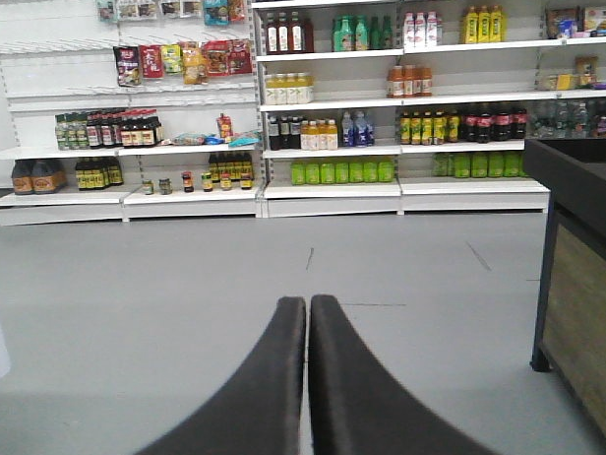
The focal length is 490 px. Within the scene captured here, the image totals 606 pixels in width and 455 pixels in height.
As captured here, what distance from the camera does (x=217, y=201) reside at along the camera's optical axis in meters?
3.13

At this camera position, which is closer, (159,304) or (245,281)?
(159,304)

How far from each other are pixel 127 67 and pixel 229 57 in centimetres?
68.2

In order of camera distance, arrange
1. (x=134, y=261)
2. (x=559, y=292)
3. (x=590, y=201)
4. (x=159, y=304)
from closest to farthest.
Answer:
(x=590, y=201) < (x=559, y=292) < (x=159, y=304) < (x=134, y=261)

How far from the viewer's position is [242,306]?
2.05m

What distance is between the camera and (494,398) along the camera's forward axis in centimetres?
146.9

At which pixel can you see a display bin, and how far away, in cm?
(585, 285), 118.8 cm

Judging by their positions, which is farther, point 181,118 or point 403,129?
point 181,118

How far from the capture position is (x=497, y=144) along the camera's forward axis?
2.98 m

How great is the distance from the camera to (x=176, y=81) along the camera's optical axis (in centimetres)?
325.9

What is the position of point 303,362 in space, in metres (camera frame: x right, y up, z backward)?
(0.000, -0.029, -0.104)

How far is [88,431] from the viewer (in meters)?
1.43

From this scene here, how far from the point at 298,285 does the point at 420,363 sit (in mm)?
729

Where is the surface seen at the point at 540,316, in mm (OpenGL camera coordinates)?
(726, -272, -1510)

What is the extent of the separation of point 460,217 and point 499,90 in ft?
3.01

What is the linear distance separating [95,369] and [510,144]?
255.9cm

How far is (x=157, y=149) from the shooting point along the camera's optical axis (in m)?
3.11

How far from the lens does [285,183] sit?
132.03 inches
